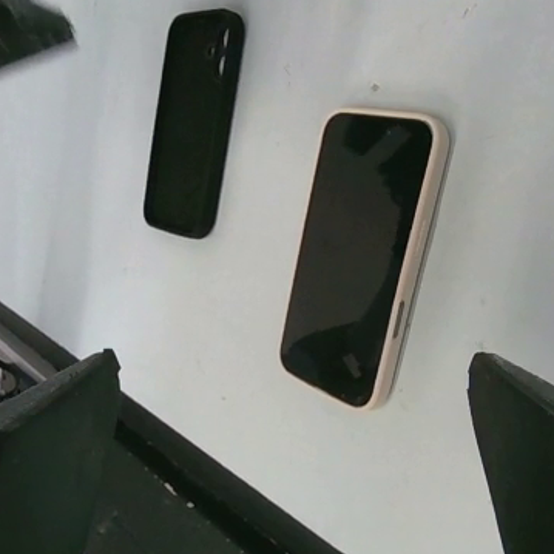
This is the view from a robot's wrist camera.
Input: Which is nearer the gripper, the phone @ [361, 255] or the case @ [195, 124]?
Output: the phone
